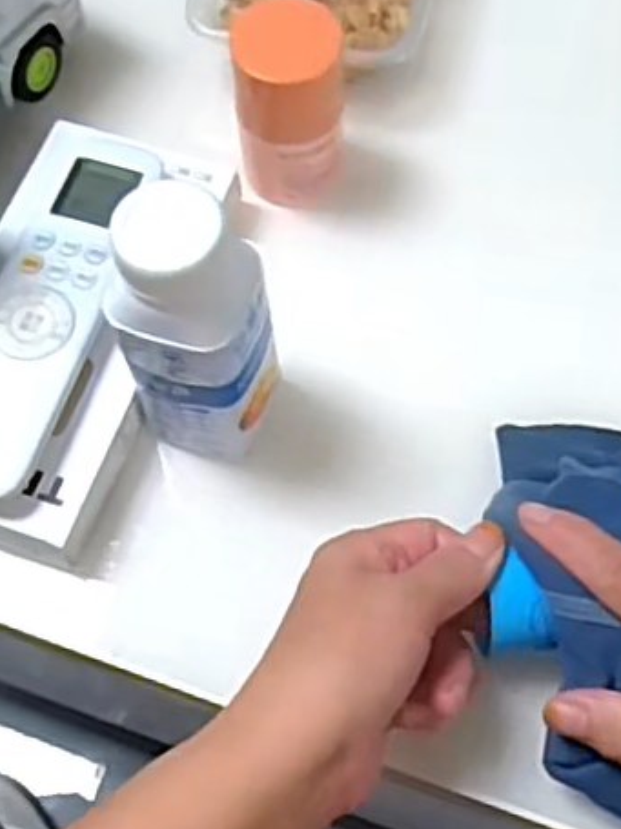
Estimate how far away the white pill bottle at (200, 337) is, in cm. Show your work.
Opposite edges: (164, 179), (210, 458)
Real size ≈ 10.6 cm
Size in the image = √((210 - 164)² + (458 - 179)²) = 283 px
Focal length ≈ 1100 px
Distance = focal length · real size / size in the image = 1100 · 10.6 / 283 = 41.2 cm
